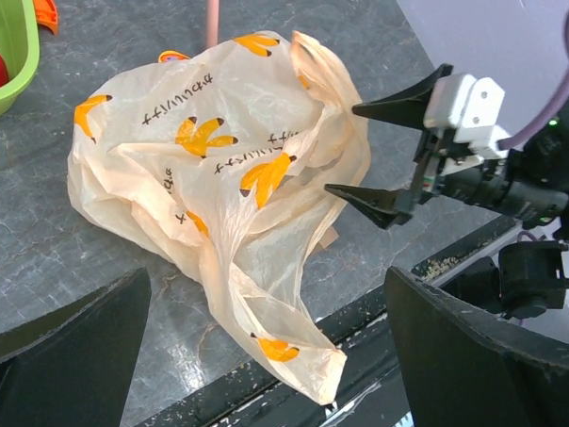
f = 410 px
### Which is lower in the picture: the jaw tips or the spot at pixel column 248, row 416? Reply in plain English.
In the picture, the spot at pixel column 248, row 416 appears lower than the jaw tips.

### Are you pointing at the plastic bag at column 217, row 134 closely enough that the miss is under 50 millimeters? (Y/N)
N.

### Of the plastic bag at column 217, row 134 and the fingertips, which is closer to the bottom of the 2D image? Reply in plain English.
The fingertips are nearer the bottom of the 2D image than the plastic bag at column 217, row 134.

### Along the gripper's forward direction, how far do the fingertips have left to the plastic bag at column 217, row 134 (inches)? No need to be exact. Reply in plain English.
Along the tool axis, the plastic bag at column 217, row 134 sits beyond the tool tip by 9 inches.

